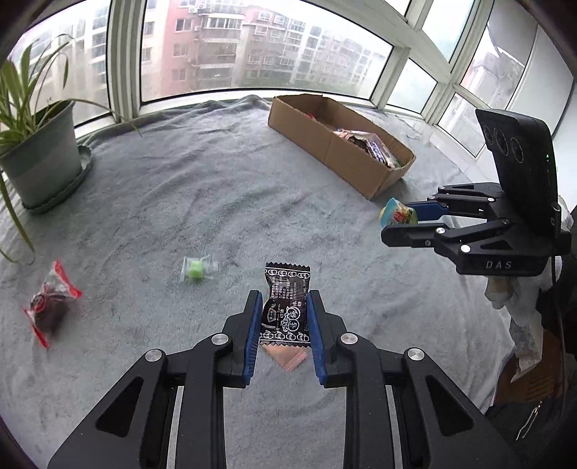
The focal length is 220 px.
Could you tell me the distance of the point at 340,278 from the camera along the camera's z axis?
0.726 feet

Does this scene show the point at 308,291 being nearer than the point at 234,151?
Yes

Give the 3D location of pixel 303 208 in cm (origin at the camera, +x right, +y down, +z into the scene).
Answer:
(2.4, -3.9, 27.0)

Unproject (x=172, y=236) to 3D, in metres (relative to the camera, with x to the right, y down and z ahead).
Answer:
(-0.112, -0.004, 0.203)

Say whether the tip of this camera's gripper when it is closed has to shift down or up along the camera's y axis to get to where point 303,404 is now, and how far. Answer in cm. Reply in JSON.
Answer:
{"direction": "down", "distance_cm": 9.5}

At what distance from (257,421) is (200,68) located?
1.889 ft

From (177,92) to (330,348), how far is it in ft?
1.72

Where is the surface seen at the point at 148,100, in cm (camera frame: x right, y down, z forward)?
(-28.5, -29.3, 33.0)

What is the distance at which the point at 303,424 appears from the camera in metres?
0.13

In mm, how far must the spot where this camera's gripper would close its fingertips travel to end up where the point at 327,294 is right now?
88

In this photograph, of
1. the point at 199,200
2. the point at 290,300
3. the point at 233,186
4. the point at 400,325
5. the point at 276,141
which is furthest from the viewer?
the point at 276,141

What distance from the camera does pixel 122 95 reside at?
248mm

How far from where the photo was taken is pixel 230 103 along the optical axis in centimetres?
41.5

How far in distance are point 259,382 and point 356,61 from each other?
0.86 metres

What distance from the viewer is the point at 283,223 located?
0.25 metres

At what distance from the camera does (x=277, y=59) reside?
1.398 feet

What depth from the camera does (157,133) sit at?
306mm

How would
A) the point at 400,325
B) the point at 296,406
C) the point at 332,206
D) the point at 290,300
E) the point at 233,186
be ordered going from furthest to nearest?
1. the point at 332,206
2. the point at 233,186
3. the point at 400,325
4. the point at 296,406
5. the point at 290,300

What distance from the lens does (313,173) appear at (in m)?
0.32

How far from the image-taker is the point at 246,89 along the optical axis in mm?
455

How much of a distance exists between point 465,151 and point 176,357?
1.63 m

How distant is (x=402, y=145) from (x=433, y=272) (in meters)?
0.26

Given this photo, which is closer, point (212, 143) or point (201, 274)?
point (201, 274)

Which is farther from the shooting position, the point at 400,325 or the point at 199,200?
the point at 199,200

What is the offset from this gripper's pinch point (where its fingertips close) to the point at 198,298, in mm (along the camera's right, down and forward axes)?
(-73, 15, 44)

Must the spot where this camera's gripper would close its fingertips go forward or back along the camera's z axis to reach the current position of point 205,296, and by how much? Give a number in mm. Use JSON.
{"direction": "forward", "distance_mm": 47}

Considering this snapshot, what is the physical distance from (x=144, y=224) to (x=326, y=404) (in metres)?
0.24
